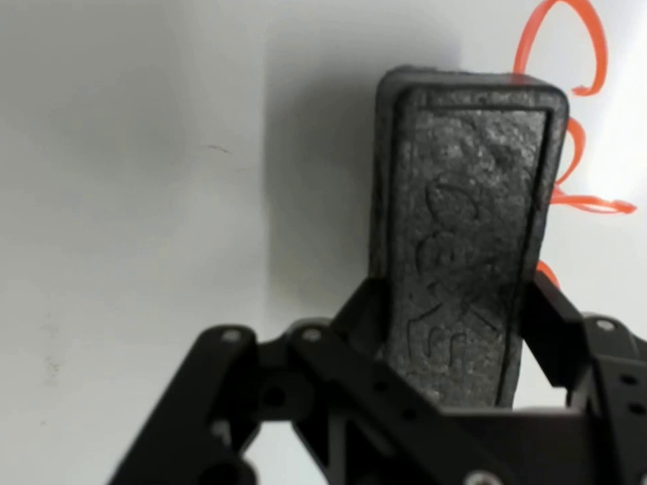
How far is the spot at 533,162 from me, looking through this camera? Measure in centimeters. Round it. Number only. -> 14
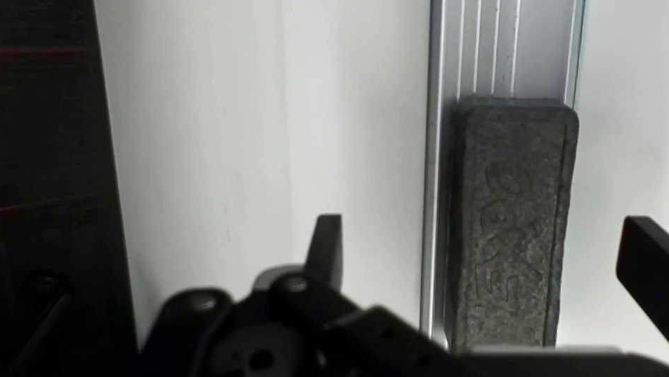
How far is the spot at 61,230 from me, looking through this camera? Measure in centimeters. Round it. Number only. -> 110
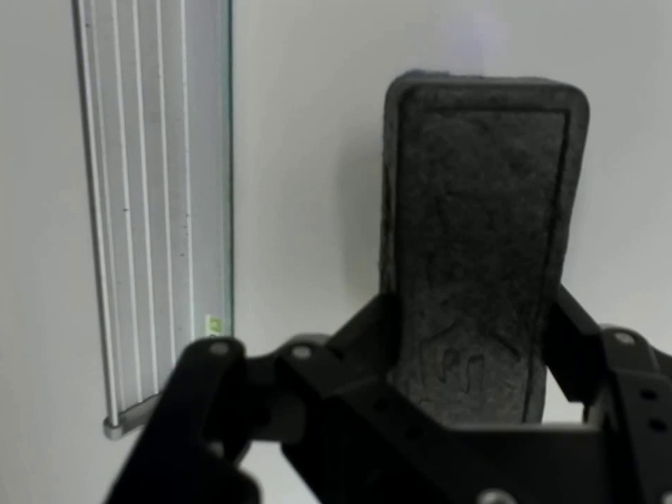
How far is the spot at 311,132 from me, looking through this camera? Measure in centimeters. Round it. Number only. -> 28
